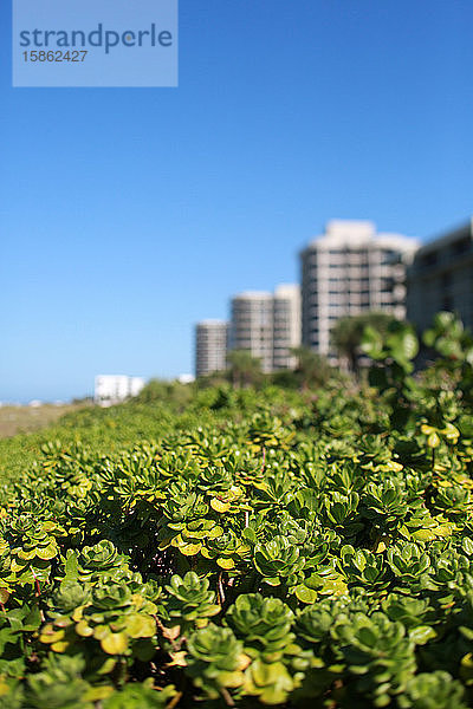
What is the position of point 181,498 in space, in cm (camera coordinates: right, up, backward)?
(-22, -58, -216)

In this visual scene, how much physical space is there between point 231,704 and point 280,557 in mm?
524

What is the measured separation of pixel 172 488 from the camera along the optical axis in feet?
7.38

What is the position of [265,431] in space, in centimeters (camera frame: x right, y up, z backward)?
(21, -55, -376)

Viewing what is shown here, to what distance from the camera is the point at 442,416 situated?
3.74 metres

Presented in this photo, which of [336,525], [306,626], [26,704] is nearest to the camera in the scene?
[26,704]

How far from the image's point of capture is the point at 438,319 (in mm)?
5164

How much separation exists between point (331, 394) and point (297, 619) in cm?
699

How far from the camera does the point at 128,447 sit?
14.5 feet

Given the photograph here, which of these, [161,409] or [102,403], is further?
[102,403]

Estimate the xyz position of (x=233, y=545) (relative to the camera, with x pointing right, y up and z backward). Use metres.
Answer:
(-0.01, -0.73, -2.02)

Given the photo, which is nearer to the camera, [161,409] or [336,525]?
[336,525]

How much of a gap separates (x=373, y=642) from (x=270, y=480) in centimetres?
116

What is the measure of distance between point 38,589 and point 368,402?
20.8 feet

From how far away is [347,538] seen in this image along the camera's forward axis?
2.36 meters

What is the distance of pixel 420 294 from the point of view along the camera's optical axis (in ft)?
201

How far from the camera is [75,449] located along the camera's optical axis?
430 cm

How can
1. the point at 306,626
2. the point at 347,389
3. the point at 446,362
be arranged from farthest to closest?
the point at 347,389
the point at 446,362
the point at 306,626

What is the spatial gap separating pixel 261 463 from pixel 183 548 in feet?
3.34

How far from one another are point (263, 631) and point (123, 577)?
58 cm

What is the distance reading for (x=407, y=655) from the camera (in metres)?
1.33

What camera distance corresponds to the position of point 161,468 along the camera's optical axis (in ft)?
8.69

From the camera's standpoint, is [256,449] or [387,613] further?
[256,449]
